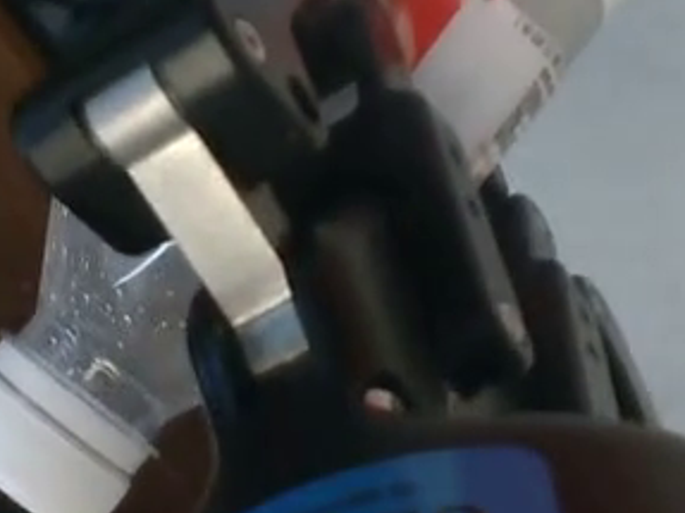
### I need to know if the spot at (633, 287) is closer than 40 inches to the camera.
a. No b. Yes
b.

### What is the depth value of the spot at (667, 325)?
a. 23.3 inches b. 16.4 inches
a.

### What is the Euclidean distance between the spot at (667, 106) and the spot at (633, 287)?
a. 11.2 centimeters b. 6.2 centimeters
a.

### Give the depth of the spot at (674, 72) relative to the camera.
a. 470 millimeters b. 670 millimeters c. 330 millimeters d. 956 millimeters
a.

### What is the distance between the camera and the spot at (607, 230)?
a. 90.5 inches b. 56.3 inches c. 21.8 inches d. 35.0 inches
c.

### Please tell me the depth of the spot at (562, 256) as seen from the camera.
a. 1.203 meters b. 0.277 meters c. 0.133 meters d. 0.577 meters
d.

